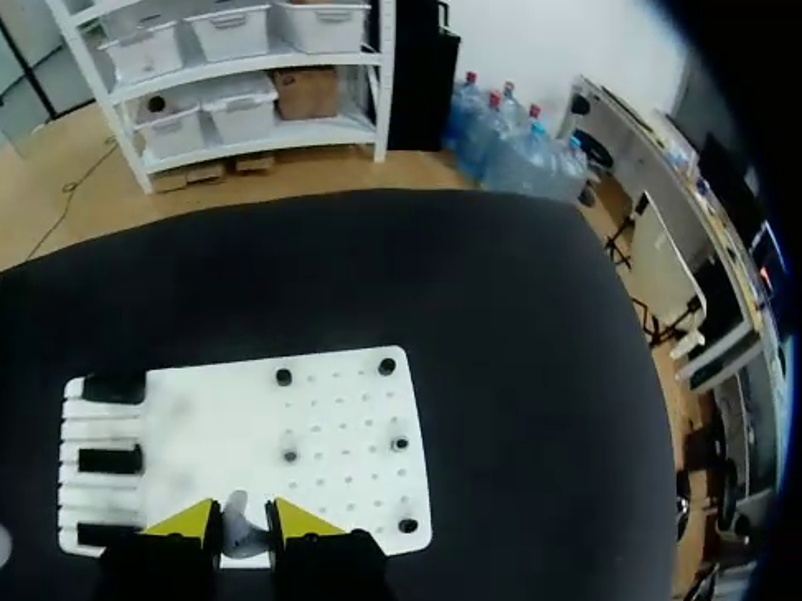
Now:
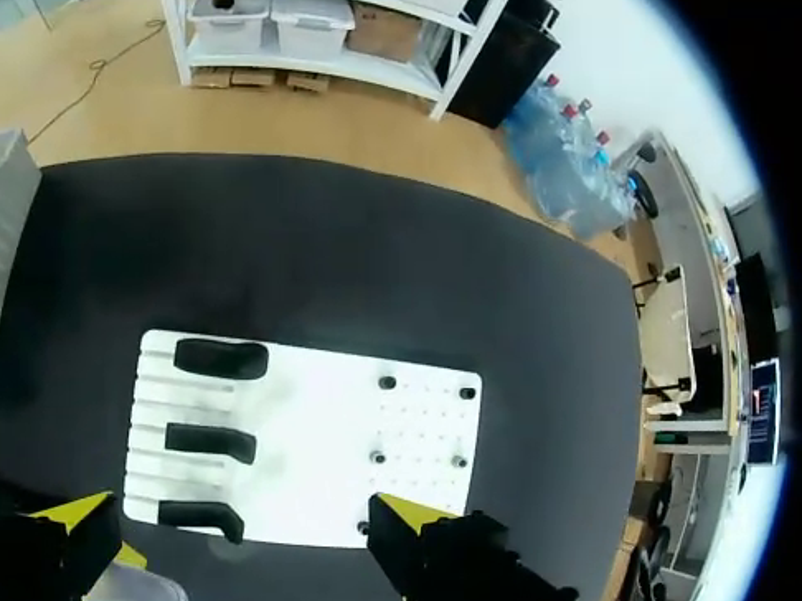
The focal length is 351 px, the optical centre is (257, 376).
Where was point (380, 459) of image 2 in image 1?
[294, 458]
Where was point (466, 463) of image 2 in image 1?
[408, 443]
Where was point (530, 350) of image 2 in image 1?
[464, 307]
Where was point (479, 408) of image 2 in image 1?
[410, 382]
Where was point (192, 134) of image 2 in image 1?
hidden
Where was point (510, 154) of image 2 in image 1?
[460, 168]
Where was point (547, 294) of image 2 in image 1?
[469, 249]
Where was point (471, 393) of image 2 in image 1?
[390, 366]
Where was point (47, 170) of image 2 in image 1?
[5, 273]
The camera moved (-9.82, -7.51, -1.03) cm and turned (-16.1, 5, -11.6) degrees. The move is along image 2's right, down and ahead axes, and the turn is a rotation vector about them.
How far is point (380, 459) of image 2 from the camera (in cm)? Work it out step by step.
In image 1: (294, 458)
Lens distortion: too large to triangulate
Depth ~ 25.7 cm
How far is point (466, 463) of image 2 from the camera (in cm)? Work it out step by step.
In image 1: (408, 443)
Lens distortion: too large to triangulate
Depth ~ 25.5 cm
